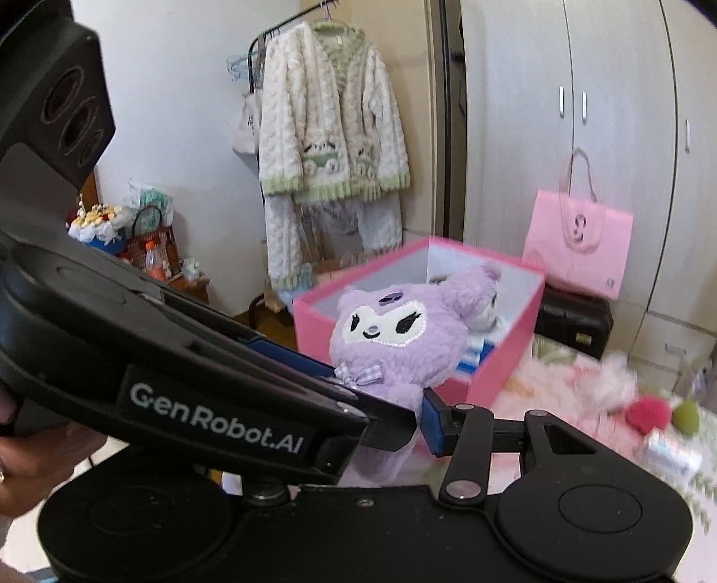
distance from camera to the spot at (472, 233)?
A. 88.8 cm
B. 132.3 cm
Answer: A
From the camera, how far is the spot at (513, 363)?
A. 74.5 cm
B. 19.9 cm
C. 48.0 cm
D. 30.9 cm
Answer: D
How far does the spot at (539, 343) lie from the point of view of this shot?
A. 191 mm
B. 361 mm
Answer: B
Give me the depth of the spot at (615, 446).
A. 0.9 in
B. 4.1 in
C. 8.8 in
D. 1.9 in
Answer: C
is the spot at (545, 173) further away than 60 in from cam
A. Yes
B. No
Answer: B
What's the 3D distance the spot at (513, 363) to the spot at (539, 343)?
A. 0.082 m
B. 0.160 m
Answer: A
